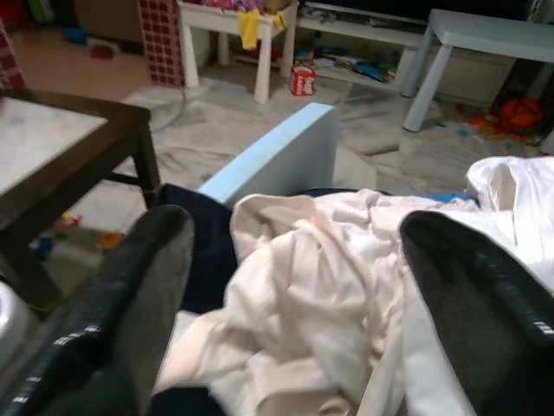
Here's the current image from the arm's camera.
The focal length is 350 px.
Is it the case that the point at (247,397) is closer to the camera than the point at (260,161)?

yes

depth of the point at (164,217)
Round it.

about 0.09 m

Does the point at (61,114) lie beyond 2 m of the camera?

no

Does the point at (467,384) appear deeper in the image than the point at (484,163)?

no

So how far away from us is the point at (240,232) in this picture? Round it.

about 0.22 m

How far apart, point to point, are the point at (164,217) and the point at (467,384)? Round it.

about 0.08 m

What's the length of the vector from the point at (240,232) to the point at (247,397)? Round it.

about 0.09 m

